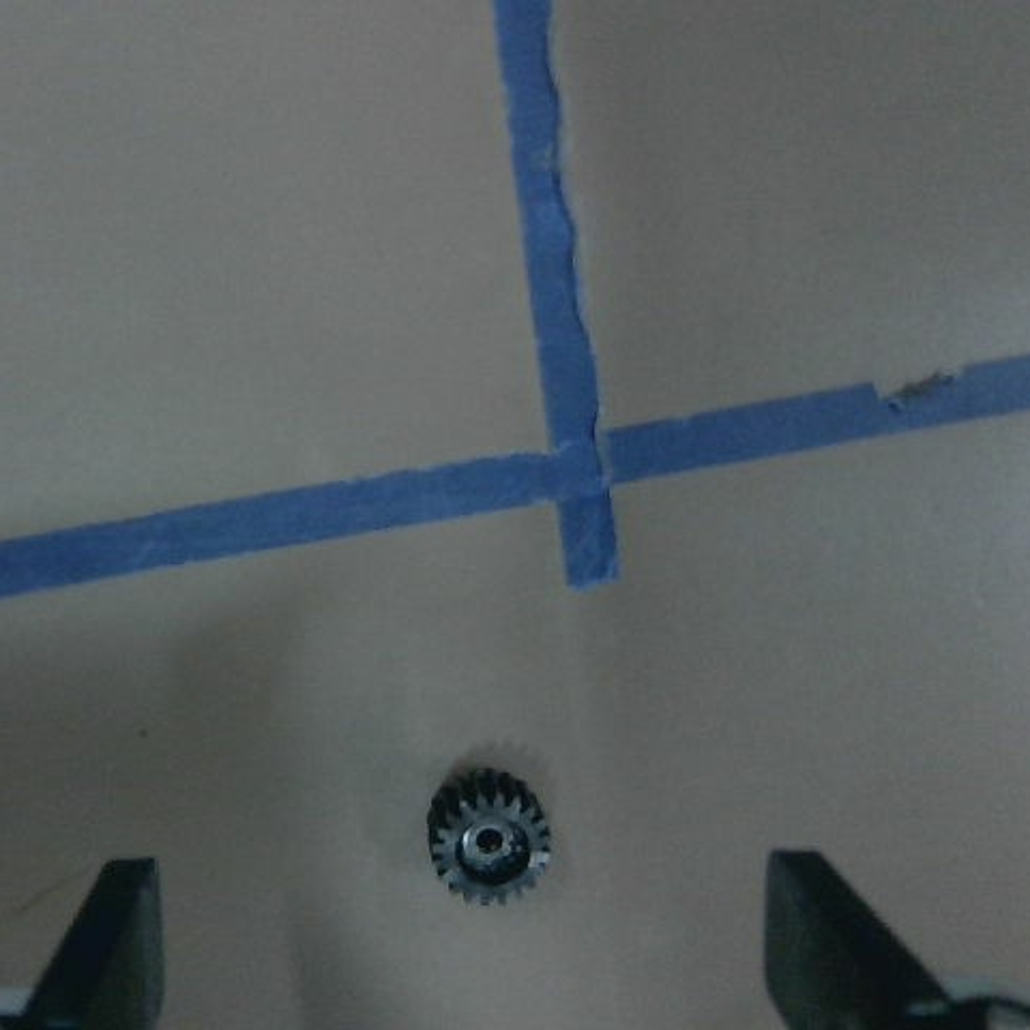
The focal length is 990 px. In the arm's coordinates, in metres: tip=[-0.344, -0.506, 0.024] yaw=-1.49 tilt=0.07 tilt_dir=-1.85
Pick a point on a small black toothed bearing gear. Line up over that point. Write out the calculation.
Small black toothed bearing gear: pixel (486, 820)
Going straight down, the gripper lands at: (441, 821)
Error right in the picture ≈ 0.009 m
Error up in the picture ≈ -0.001 m
Picture right, in the arm's axes = (cos(yaw), sin(yaw)) = (cos(-1.49), sin(-1.49)) = (0.081, -0.997)
Picture up, in the arm's axes = (-sin(yaw), cos(yaw)) = (0.997, 0.081)
Move = error right × picture right + error up × picture up = 0.009 × (0.081, -0.997) + (-0.001) × (0.997, 0.081) = (0.000, -0.009) m
New position = tip + move = (-0.344, -0.506) + (0.000, -0.009) = (-0.344, -0.515) m
Distance to move = √(0.000² + (-0.009)²) = 0.009 m
Lined up already (within 0.02 m)? 0.009 < 0.02, so yes
